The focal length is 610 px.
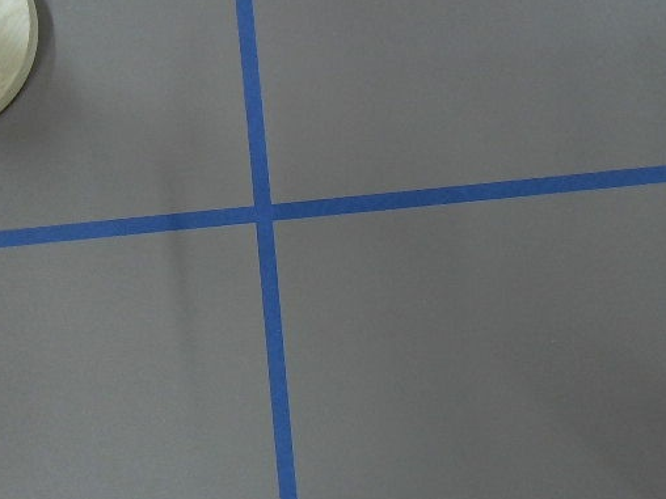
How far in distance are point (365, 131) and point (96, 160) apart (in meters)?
0.163

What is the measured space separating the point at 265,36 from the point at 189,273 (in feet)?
0.492

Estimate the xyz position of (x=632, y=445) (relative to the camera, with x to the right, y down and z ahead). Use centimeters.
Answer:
(17.4, 11.4, 34.6)

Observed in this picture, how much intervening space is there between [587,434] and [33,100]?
387 mm

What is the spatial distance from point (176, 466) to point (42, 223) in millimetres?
166

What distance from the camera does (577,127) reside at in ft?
1.165

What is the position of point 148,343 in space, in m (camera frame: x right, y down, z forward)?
(-0.109, 0.056, 0.369)

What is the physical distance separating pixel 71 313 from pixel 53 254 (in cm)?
3.7

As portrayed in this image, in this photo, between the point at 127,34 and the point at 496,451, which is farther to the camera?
the point at 127,34

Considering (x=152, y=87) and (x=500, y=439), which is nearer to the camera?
(x=500, y=439)

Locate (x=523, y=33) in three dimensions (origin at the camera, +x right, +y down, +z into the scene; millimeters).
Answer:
(114, -130, 360)

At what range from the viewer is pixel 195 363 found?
36.6 centimetres

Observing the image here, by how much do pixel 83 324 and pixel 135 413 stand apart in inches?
2.43

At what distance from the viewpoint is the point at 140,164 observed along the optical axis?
373 mm

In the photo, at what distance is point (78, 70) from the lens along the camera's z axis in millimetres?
379

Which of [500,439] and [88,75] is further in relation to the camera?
[88,75]

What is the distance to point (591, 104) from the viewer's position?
1.164ft

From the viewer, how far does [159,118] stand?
1.226ft

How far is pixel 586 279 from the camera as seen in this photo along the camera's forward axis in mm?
351

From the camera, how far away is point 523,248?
0.355 meters

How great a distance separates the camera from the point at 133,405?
1.208 feet
